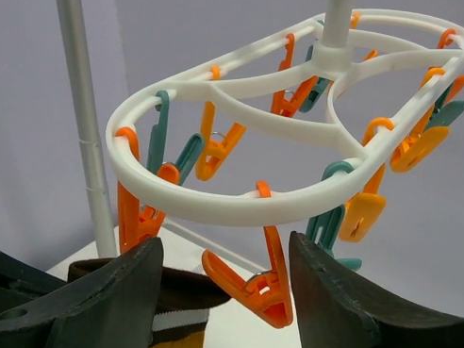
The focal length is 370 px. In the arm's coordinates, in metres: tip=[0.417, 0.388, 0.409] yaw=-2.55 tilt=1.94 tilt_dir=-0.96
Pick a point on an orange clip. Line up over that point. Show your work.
Orange clip: at (264, 293)
Spot straight below the gripper: (224, 243)
Offset right in the picture: about 0.017 m
Offset up in the picture: about -0.005 m
Picture right, in the arm's axes = (cos(yaw), sin(yaw)) = (cos(-2.55), sin(-2.55)) = (-0.830, -0.558)
Picture up, in the arm's axes = (-sin(yaw), cos(yaw)) = (0.558, -0.830)
Move = offset right * picture right + offset up * picture up = 0.017 * (-0.830, -0.558) + (-0.005) * (0.558, -0.830) = (-0.017, -0.005) m
Goal = tip + move = (0.417, 0.388) + (-0.017, -0.005) = (0.400, 0.383) m
Length of the move = sqrt((-0.017)^2 + (-0.005)^2) = 0.018 m
Lined up to begin with (within 0.02 m)? 0.018 < 0.02, so yes
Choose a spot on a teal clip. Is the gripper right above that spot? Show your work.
Teal clip: at (158, 130)
Spot straight below the gripper: (224, 243)
Offset right in the picture: about -0.039 m
Offset up in the picture: about 0.072 m
Picture right, in the arm's axes = (cos(yaw), sin(yaw)) = (cos(-2.55), sin(-2.55)) = (-0.830, -0.558)
Picture up, in the arm's axes = (-sin(yaw), cos(yaw)) = (0.558, -0.830)
Move = offset right * picture right + offset up * picture up = -0.039 * (-0.830, -0.558) + 0.072 * (0.558, -0.830) = (0.073, -0.038) m
Goal = tip + move = (0.417, 0.388) + (0.073, -0.038) = (0.490, 0.350) m
Length of the move = sqrt(0.073^2 + (-0.038)^2) = 0.082 m
Lined up (within 0.02 m)? 0.082 >= 0.02, so no
